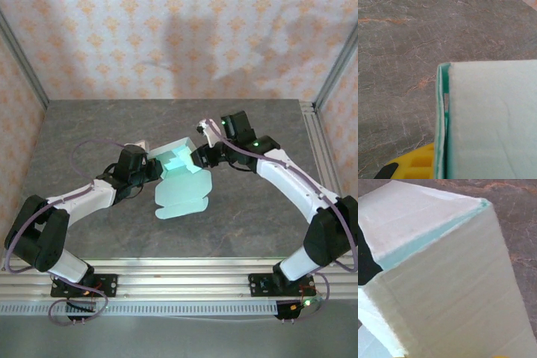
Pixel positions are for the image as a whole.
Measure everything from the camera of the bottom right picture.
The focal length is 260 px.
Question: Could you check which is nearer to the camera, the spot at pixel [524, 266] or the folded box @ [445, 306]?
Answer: Closer: the folded box @ [445, 306]

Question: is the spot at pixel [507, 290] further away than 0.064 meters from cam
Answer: Yep

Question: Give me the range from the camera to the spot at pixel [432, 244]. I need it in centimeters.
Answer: It's 7.7 centimeters away.

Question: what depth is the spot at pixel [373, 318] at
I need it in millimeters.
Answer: 87 millimeters.

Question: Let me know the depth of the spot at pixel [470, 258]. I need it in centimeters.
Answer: 8.4 centimeters.

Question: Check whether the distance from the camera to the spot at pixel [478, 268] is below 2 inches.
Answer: Nope

